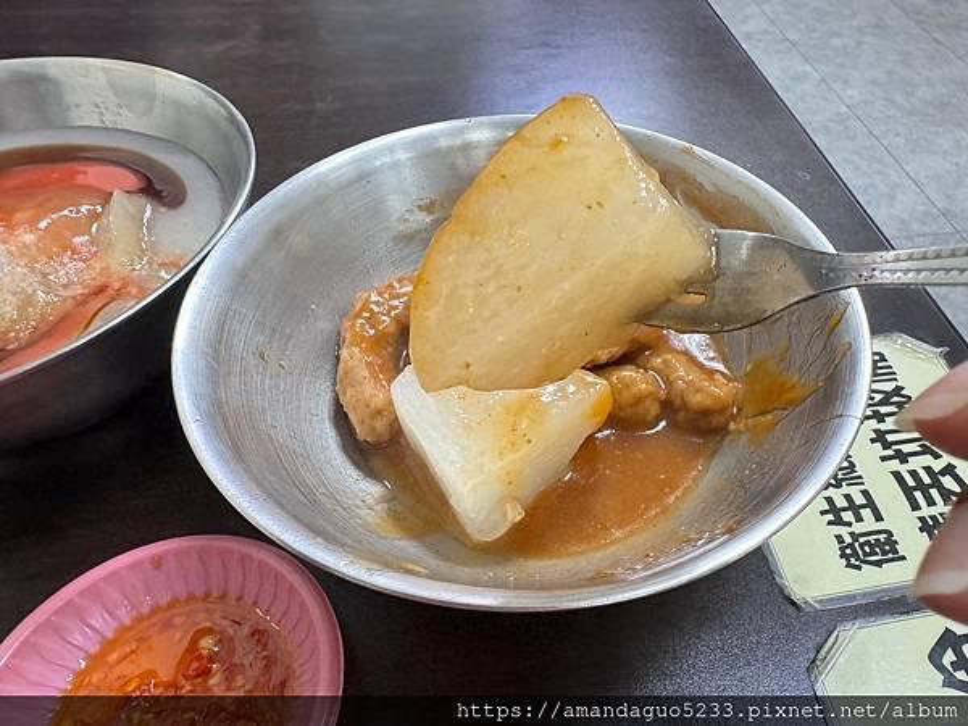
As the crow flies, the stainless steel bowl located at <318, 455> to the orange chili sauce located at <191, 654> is 5.6 cm.
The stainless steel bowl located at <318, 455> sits 29.1 cm from the camera.
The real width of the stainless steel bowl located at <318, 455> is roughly 15.2 cm.
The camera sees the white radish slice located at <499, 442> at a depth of 26.7 cm.
